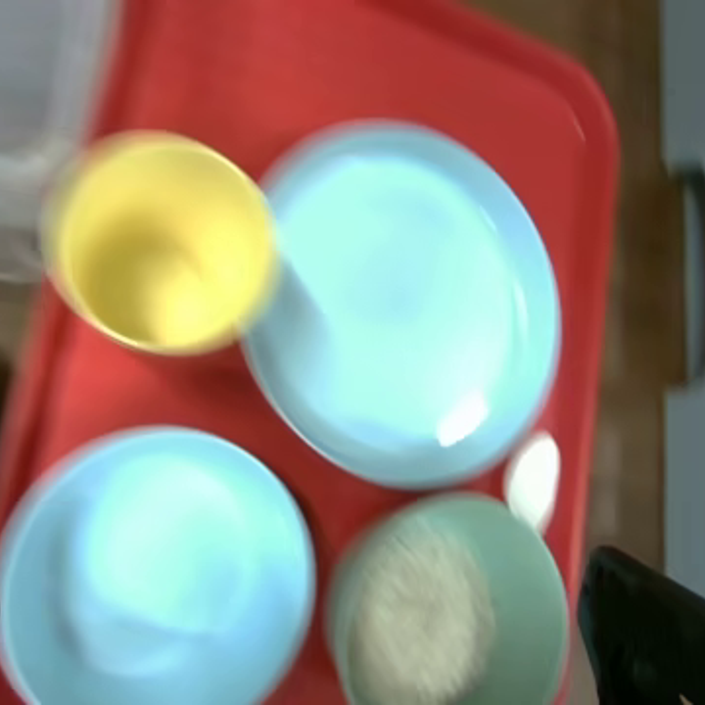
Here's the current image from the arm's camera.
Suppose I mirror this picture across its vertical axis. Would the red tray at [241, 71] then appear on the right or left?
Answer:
right
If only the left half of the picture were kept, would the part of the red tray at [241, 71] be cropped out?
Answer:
no
